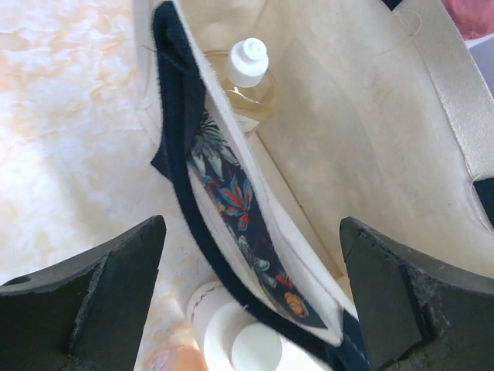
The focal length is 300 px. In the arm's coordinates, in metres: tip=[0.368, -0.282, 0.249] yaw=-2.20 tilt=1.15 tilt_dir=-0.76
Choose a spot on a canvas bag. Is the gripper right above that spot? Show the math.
Canvas bag: pixel (306, 270)
Going straight down, the gripper lands at: (218, 241)
Gap right in the image: about 0.031 m
Gap up in the image: about -0.022 m
Image right, in the arm's axes = (cos(yaw), sin(yaw)) = (cos(-2.20), sin(-2.20)) = (-0.589, -0.808)
Image up, in the arm's axes = (-sin(yaw), cos(yaw)) = (0.808, -0.589)
Move = gap right * image right + gap up * image up = 0.031 * (-0.589, -0.808) + (-0.022) * (0.808, -0.589) = (-0.036, -0.012) m
New position = tip + move = (0.368, -0.282) + (-0.036, -0.012) = (0.332, -0.294) m
Distance to move = sqrt((-0.036)^2 + (-0.012)^2) = 0.038 m
Lined up (within 0.02 m)? 0.038 >= 0.02, so no
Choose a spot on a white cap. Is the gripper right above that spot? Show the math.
White cap: pixel (248, 63)
Going straight down, the gripper lands at: (218, 241)
Gap right in the image: about 0.007 m
Gap up in the image: about 0.123 m
Image right, in the arm's axes = (cos(yaw), sin(yaw)) = (cos(-2.20), sin(-2.20)) = (-0.589, -0.808)
Image up, in the arm's axes = (-sin(yaw), cos(yaw)) = (0.808, -0.589)
Move = gap right * image right + gap up * image up = 0.007 * (-0.589, -0.808) + 0.123 * (0.808, -0.589) = (0.095, -0.078) m
New position = tip + move = (0.368, -0.282) + (0.095, -0.078) = (0.463, -0.360) m
Distance to move = sqrt(0.095^2 + (-0.078)^2) = 0.123 m
Lined up (within 0.02 m)? 0.123 >= 0.02, so no
